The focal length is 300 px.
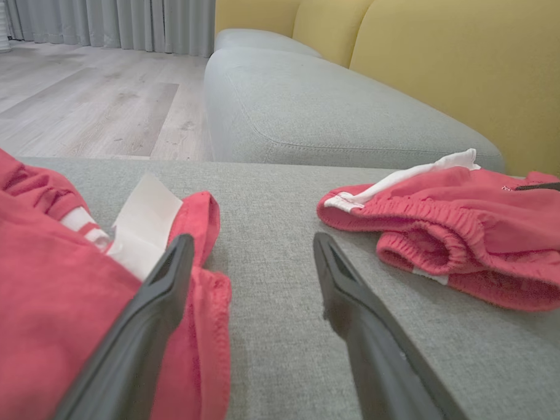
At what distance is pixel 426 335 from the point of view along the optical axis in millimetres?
154

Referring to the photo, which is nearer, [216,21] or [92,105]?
[92,105]

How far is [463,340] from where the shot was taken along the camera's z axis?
0.510 ft

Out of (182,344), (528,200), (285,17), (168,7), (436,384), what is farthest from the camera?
(168,7)

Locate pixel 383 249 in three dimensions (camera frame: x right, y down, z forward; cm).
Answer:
(6.4, 2.5, 19.3)

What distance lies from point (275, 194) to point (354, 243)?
81 mm

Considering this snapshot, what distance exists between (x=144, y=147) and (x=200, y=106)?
63.7 centimetres

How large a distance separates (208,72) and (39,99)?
95.8 cm

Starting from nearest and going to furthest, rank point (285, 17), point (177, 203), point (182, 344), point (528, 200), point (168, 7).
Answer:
point (182, 344), point (177, 203), point (528, 200), point (285, 17), point (168, 7)

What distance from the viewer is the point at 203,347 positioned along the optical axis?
94 millimetres

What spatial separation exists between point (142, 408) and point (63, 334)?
1.27 inches

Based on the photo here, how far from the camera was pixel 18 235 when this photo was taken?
79 mm

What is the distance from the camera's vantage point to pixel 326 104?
0.616 metres

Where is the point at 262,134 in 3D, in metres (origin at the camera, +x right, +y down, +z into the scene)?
(-0.031, -0.130, 0.524)

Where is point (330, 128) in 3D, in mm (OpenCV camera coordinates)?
(87, -142, 540)

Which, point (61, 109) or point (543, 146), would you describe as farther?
point (61, 109)

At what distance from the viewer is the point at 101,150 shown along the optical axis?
106.7 cm

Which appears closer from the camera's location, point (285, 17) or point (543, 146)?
point (543, 146)

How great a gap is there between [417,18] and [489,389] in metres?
1.201

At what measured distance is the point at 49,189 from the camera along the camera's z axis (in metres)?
0.121

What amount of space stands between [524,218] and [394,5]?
4.175 feet

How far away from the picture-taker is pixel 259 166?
1.051ft

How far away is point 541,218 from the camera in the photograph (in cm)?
20.1
